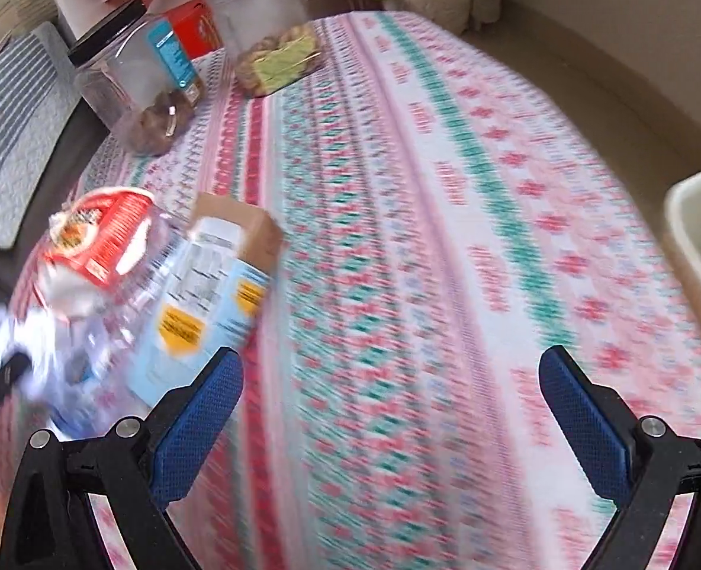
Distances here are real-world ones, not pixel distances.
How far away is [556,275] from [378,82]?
0.740ft

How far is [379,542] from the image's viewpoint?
0.449ft

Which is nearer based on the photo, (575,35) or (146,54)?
(146,54)

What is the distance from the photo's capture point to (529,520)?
123 millimetres

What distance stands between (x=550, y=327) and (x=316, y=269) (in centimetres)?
13.4

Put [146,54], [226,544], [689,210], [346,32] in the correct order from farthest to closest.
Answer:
[346,32] > [146,54] > [689,210] > [226,544]

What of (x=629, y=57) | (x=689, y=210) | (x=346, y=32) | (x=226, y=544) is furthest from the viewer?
(x=629, y=57)

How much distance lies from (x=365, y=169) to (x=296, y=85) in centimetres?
15.4

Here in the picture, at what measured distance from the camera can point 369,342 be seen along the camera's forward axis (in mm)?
185

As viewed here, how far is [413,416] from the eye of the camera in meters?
0.162

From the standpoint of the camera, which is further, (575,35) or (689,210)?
(575,35)

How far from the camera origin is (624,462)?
53 millimetres

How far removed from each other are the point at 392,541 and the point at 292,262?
16.4cm

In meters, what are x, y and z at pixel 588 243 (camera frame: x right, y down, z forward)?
(0.135, -0.022, 0.174)

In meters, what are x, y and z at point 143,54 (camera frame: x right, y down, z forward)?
(-0.209, -0.211, 0.256)

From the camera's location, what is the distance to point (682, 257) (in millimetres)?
150

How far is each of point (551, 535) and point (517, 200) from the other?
0.187m

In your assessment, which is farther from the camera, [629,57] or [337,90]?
[629,57]

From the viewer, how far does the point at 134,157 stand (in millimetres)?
354

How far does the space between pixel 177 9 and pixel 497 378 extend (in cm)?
118.5

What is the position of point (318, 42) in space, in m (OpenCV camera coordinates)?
(-0.041, -0.246, 0.315)

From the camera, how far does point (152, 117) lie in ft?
1.049

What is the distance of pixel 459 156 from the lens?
0.227 meters
